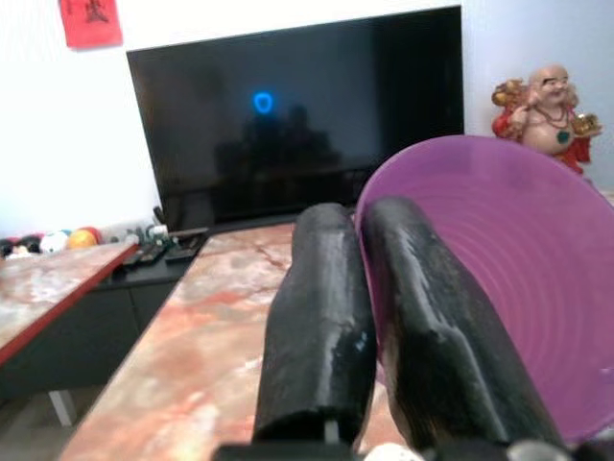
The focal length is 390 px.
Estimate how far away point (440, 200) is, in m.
0.119
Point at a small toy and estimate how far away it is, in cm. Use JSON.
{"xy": [538, 119], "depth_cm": 125.0}
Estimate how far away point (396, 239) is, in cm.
7.4
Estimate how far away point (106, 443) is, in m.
0.321
